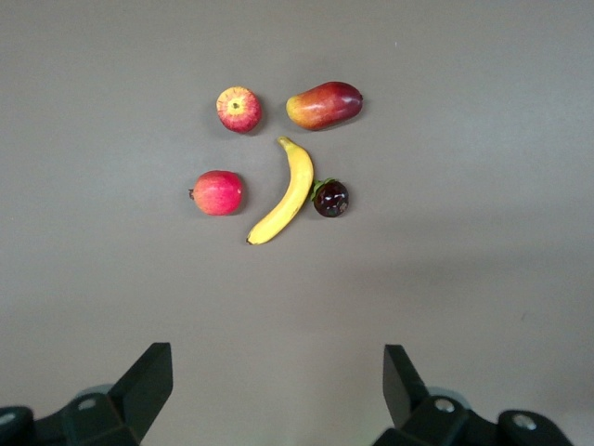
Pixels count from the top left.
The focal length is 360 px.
Estimate the camera's range to pixel (510,43). (in millimeters) Number only. 591
Guess how far the banana near (290,193) is from the lens. (in millimeters) Number only. 601
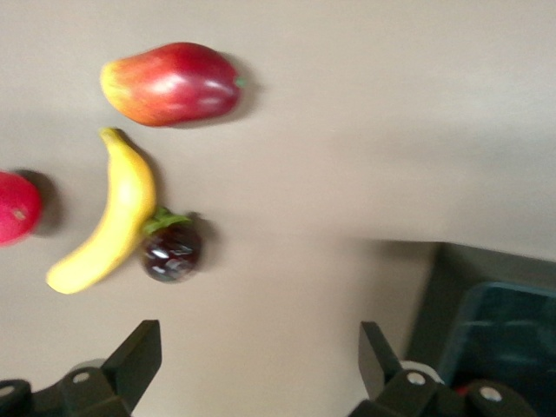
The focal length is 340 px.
Estimate the camera's range to pixel (244,140). (in millimeters) Number only. 324
Guess how far the dark purple fruit near (171,250) is from the lens. (in millimeters) Number only. 310
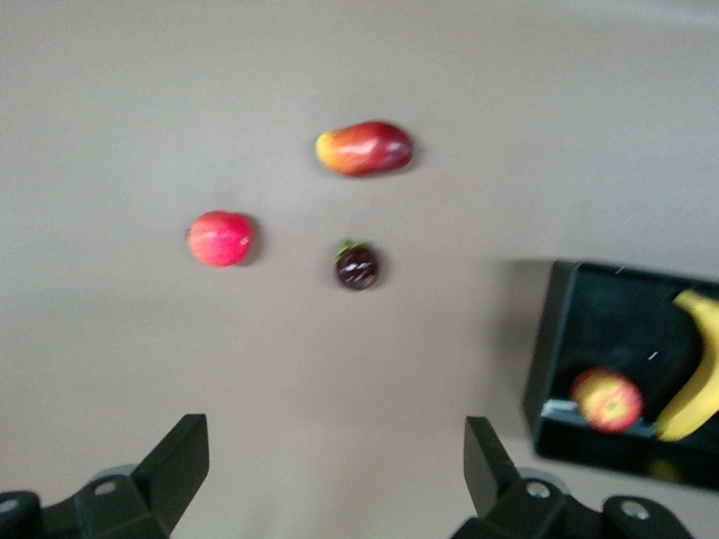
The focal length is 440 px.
Estimate the camera's range to pixel (371,249). (in millimeters) Number only. 570
Guess how far the box near (558,336) is from the lens. (in millimeters) Number only. 485
